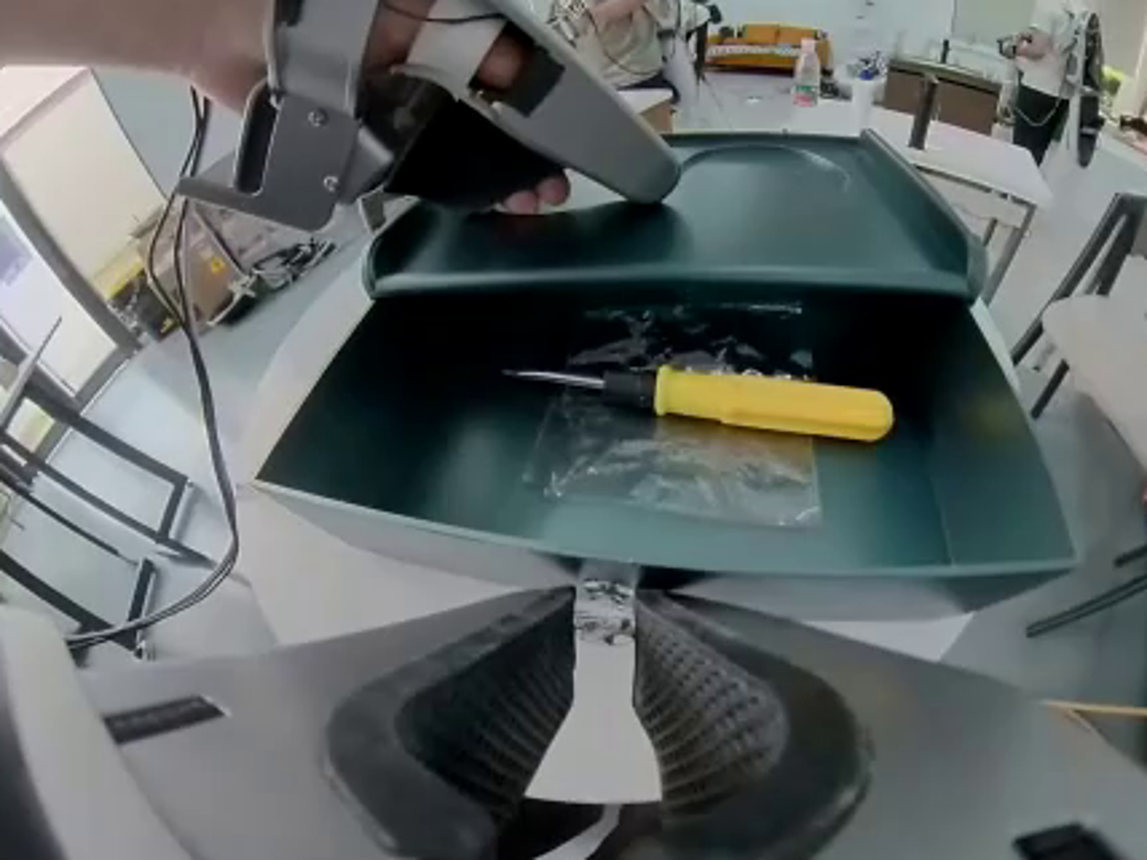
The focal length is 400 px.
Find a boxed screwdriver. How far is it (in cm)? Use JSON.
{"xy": [767, 408], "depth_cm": 15.4}
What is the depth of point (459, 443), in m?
0.18
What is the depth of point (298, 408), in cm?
12.8
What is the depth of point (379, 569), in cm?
14.9
